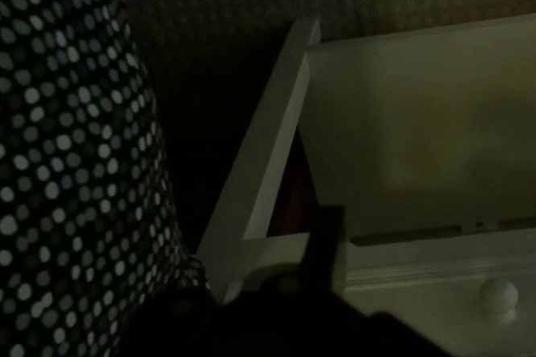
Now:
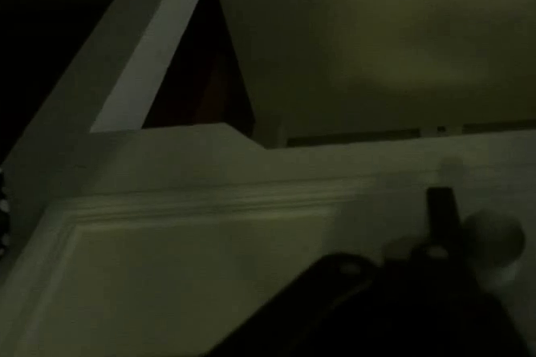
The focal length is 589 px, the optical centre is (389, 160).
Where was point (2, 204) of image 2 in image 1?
[207, 285]
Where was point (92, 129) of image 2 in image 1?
[244, 238]
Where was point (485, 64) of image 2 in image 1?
[511, 171]
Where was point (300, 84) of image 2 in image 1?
[361, 193]
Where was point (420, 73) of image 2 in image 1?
[458, 180]
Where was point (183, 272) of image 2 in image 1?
hidden
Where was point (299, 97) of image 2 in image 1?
[360, 203]
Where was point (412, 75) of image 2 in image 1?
[452, 182]
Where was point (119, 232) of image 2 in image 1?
hidden
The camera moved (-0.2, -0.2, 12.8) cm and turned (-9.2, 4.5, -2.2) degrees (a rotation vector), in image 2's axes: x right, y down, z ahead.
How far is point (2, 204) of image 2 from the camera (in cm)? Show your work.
In image 1: (207, 285)
Lens distortion: small
Without the rotation = (207, 285) rotated by (9.2, -4.5, 2.2) degrees = (156, 183)
Parallax in x = 156 − 2 = 154 px
Pixels from centre = 156 − 389 = -233 px
Depth = (focal length × move right − pixels from centre × move ahead) ÷ parallax = (589 × (-0.2) − (-233) × 12.8) ÷ 154 = (-117.8 − (-2982.4)) ÷ 154 = 2864.6 ÷ 154 = 18.6 cm
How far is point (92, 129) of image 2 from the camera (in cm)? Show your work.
In image 1: (244, 238)
Lens distortion: small
Without the rotation = (244, 238) rotated by (9.2, -4.5, 2.2) degrees = (194, 137)
Parallax in x = 194 − 92 = 102 px
Pixels from centre = 194 − 389 = -195 px
Depth = (focal length × move right − pixels from centre × move ahead) ÷ parallax = (589 × (-0.2) − (-195) × 12.8) ÷ 102 = (-117.8 − (-2496)) ÷ 102 = 2378.2 ÷ 102 = 23.3 cm
